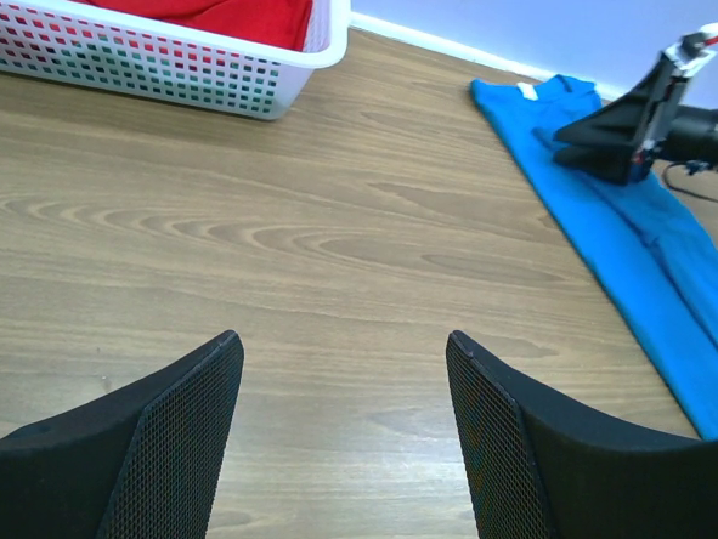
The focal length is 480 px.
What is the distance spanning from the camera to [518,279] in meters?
0.46

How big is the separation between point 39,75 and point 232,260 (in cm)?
22.7

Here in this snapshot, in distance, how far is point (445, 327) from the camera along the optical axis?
40.9 cm

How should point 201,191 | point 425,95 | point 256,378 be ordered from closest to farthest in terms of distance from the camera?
1. point 256,378
2. point 201,191
3. point 425,95

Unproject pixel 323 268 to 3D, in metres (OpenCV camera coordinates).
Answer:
(-0.030, 0.000, 0.402)

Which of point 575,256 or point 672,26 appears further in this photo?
point 672,26

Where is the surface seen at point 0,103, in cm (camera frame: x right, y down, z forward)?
(-29.2, -13.5, 38.8)

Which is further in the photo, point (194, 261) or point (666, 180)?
point (666, 180)

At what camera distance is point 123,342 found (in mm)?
327

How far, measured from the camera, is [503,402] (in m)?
0.09

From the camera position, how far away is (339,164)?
462 millimetres

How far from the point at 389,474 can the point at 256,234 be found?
0.21 m

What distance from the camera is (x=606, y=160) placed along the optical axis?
0.53m

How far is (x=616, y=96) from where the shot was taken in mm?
679

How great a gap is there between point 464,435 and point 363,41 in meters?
0.54

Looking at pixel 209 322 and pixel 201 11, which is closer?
pixel 209 322

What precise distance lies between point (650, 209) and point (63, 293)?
61.0cm

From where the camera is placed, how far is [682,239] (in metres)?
0.56

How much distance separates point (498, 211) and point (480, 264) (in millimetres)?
74

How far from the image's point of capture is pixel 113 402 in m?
0.09

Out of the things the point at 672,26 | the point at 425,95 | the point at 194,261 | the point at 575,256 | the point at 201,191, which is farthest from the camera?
the point at 672,26

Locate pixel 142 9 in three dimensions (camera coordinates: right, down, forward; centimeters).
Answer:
(-19.3, -23.2, 42.6)

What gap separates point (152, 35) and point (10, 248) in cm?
18.1
